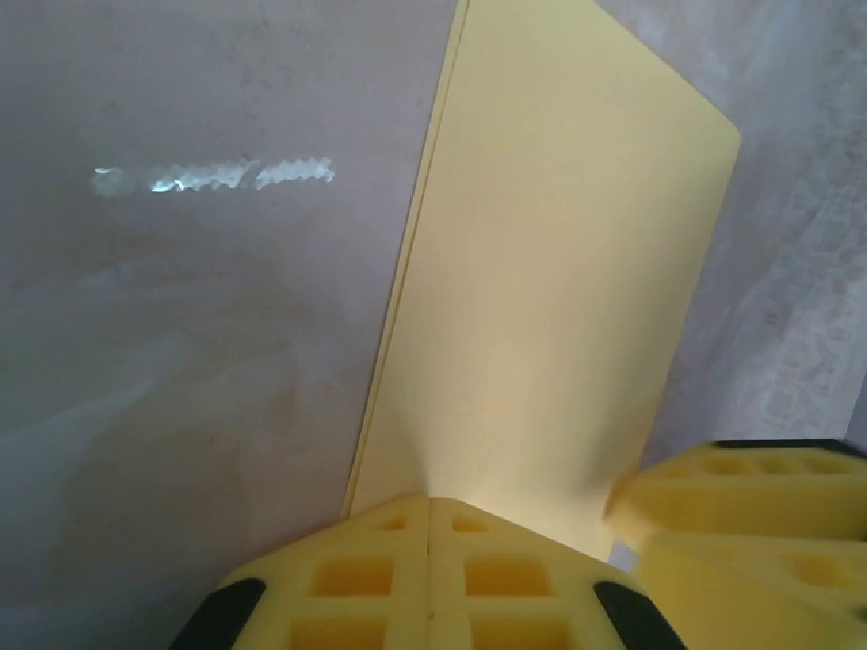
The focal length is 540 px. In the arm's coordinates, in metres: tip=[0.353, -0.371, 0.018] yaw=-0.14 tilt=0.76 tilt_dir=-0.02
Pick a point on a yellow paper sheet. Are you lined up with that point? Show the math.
Yellow paper sheet: at (576, 163)
Spot straight below the gripper: (422, 518)
Offset right in the image ~ 0.036 m
Offset up in the image ~ 0.060 m
Image right, in the arm's axes = (cos(yaw), sin(yaw)) = (cos(-0.14), sin(-0.14)) = (0.990, -0.140)
Image up, in the arm's axes = (-sin(yaw), cos(yaw)) = (0.140, 0.990)
Move = offset right * image right + offset up * image up = 0.036 * (0.990, -0.140) + 0.060 * (0.140, 0.990) = (0.044, 0.054) m
Target = tip + move = (0.353, -0.371) + (0.044, 0.054) = (0.397, -0.317) m
Distance to move = sqrt(0.044**2 + 0.054**2) = 0.070 m
Lined up (within 0.02 m)? 0.070 >= 0.02, so no
